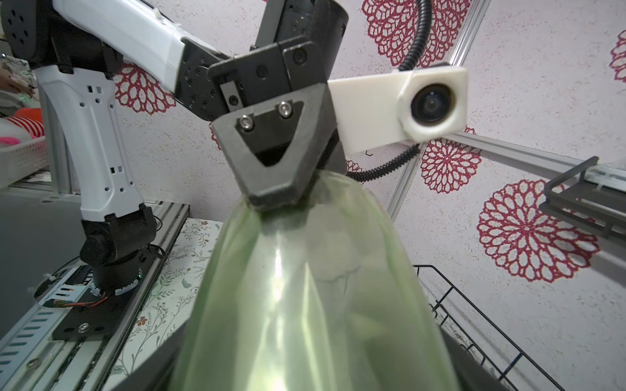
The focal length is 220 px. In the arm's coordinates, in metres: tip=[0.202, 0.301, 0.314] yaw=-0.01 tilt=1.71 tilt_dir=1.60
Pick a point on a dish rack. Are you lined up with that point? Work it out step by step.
Dish rack: at (468, 346)
Where the gripper would land if lowered straight down: (308, 314)
Offset right in the image ≈ 0.043 m
Offset up in the image ≈ -0.025 m
Image right, in the arm's axes = (cos(yaw), sin(yaw)) = (cos(-0.01), sin(-0.01)) = (1.000, -0.010)
Image up, in the arm's axes = (-sin(yaw), cos(yaw)) = (0.010, 1.000)
Move = offset right × image right + offset up × image up = 0.043 × (1.000, -0.010) + (-0.025) × (0.010, 1.000) = (0.043, -0.025) m
New position = tip + move = (0.202, 0.301) + (0.043, -0.025) = (0.245, 0.276) m
Distance to move = √(0.043² + (-0.025)²) = 0.050 m
Lined up (within 0.02 m)? 0.050 ≥ 0.02, so no
